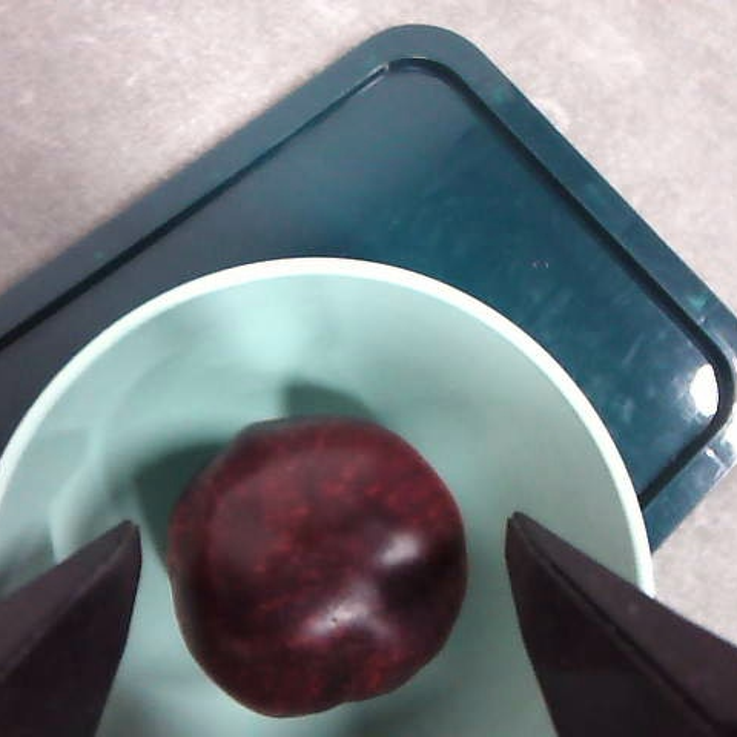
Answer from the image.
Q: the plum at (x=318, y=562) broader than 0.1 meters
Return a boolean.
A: false
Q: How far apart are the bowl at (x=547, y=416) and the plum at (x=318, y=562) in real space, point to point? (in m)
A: about 0.057 meters
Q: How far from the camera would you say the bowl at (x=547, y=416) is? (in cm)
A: about 14.3 centimeters
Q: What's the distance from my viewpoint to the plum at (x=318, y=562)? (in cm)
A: about 11.9 centimeters
